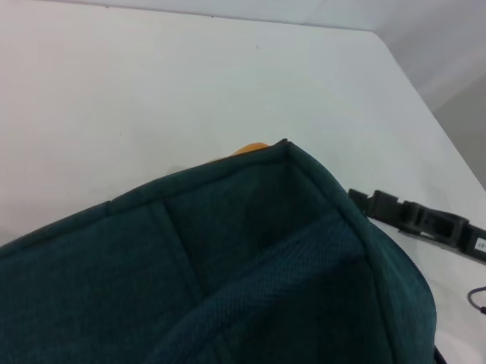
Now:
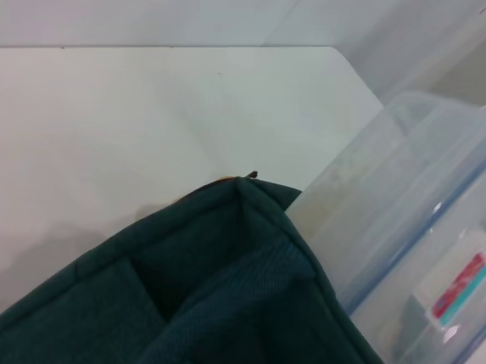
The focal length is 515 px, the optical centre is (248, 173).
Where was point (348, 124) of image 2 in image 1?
[381, 109]
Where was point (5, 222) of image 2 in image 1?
[43, 165]
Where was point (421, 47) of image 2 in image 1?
[464, 40]
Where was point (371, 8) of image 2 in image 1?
out of view
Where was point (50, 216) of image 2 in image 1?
[85, 165]
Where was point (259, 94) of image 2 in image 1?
[295, 71]
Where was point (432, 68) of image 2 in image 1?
[473, 64]
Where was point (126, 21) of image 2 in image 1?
out of view
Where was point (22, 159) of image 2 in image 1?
[63, 108]
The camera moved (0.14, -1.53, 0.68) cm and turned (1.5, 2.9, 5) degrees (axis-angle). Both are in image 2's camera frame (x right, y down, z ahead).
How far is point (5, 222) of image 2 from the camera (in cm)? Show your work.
Match in image 1: (43, 165)
Lens distortion: small
Without the rotation = (43, 165) rotated by (-1.5, -2.9, -5) degrees = (13, 198)
Shift in y = 198 − 222 = -24 px
Pixels from centre = 198 − 173 = 25 px
Depth = (focal length × move down − pixels from centre × move ahead) / shift = (515 × (-1.53) − 25 × 0.68) / (-24) = (-787.95 − 17) / (-24) = -804.95 / (-24) = 33.5 cm
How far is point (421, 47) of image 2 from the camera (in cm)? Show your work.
Match in image 1: (464, 40)
Lens distortion: small
Without the rotation = (464, 40) rotated by (-1.5, -2.9, -5) degrees = (421, 40)
Shift in y = 40 − 47 = -7 px, too small to triangulate
Depth ≈ 115.6 cm
